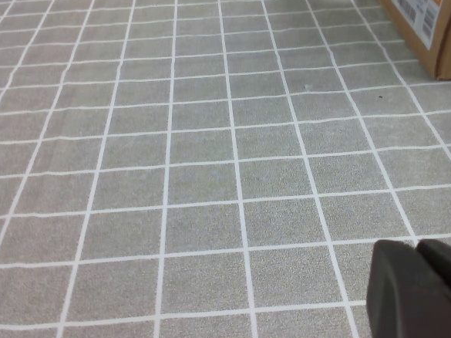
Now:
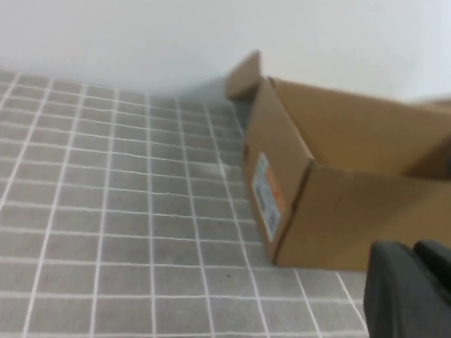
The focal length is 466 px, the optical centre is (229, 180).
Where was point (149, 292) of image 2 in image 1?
[290, 119]
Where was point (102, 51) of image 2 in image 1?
out of view
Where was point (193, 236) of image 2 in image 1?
[329, 64]
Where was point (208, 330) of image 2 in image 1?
[367, 147]
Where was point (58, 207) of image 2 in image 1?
[177, 55]
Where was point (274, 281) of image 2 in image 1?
[439, 94]
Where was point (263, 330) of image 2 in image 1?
[436, 143]
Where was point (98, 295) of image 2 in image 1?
[235, 127]
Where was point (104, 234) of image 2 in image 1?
[230, 74]
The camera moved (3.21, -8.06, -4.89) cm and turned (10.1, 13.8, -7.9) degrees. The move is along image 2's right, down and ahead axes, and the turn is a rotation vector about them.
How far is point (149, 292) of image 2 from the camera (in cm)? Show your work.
Match in image 1: (290, 119)
Lens distortion: small
With the camera's turn undone = (290, 119) rotated by (-10.1, -13.8, 7.9) degrees = (179, 203)
Shift in y = 203 - 292 = -89 px
Pixels from centre = 203 - 180 = 23 px
Depth = (focal length * move down - pixels from centre * move ahead) / shift = (466 * (-8.06) - 23 * (-4.89)) / (-89) = (-3755.96 - (-112.47)) / (-89) = -3643.49 / (-89) = 40.9 cm
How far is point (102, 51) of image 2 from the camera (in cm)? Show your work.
Match in image 1: out of view, so can't triangulate
Estimated depth: about 72.3 cm
